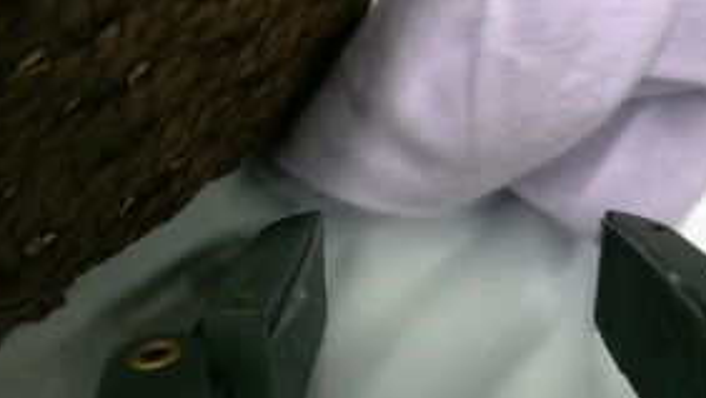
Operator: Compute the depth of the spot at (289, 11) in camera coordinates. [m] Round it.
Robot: 0.10m
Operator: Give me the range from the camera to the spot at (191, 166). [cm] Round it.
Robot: 10cm
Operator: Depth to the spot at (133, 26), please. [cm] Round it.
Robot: 8cm
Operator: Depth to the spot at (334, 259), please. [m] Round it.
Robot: 0.11m
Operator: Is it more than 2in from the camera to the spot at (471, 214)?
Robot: Yes
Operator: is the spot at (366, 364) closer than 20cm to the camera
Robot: Yes
